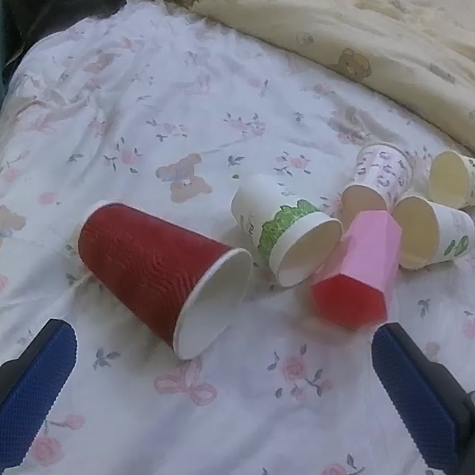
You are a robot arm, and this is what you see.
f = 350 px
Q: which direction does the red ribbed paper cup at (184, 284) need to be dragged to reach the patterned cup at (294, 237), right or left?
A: right
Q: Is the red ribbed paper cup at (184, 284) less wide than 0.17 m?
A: Yep.
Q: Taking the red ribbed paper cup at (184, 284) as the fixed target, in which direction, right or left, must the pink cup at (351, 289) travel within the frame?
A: left
